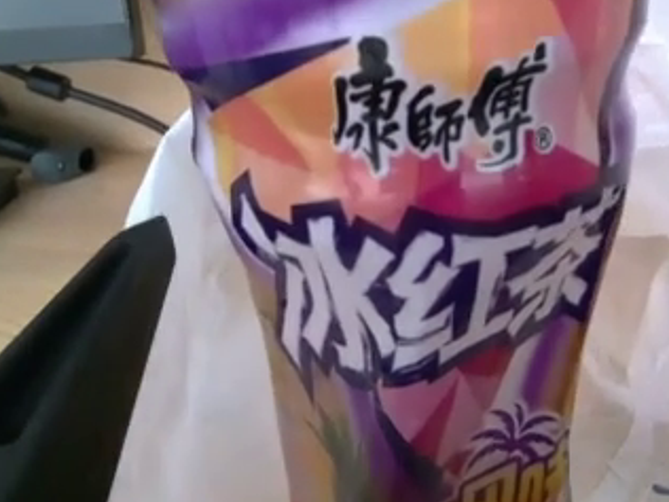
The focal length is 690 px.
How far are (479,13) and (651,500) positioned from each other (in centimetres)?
17.9

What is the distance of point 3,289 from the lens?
37.0cm

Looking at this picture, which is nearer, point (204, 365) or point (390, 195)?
point (390, 195)

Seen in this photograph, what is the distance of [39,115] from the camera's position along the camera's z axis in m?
0.54

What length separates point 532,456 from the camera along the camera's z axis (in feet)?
0.34

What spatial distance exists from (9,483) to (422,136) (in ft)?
0.17

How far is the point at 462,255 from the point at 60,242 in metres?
0.37

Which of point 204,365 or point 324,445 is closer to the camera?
point 324,445

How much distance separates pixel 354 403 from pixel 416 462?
1.3 cm

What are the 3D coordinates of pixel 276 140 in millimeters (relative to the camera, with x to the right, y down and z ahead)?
(-6, -12, 77)

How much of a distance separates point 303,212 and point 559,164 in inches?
1.13

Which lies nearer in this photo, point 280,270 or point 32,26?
point 280,270

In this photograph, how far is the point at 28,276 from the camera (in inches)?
14.91

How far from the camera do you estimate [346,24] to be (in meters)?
0.07

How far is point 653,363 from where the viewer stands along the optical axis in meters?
0.23

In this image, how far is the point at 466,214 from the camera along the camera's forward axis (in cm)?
7.5

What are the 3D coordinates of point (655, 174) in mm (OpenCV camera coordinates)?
(93, -22, 196)

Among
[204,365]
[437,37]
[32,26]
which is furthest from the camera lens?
[32,26]

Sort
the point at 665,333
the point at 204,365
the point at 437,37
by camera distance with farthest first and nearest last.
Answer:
the point at 665,333
the point at 204,365
the point at 437,37

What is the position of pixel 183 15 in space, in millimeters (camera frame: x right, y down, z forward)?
(-16, -25, 76)

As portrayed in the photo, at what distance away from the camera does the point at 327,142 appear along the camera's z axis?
7.4 centimetres

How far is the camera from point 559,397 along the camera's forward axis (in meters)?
0.10

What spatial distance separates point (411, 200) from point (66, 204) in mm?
425
